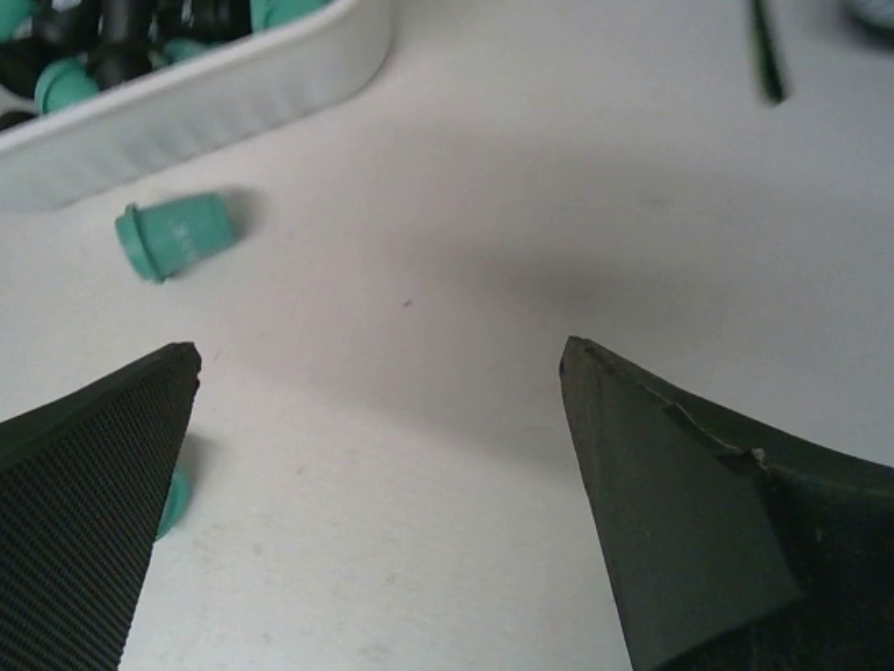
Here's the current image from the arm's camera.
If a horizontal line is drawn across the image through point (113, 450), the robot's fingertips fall above it.
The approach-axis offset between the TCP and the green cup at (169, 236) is 10.3 centimeters.
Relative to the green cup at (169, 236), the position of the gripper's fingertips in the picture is lower.
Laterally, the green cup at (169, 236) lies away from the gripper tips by 8.2 centimeters to the left.
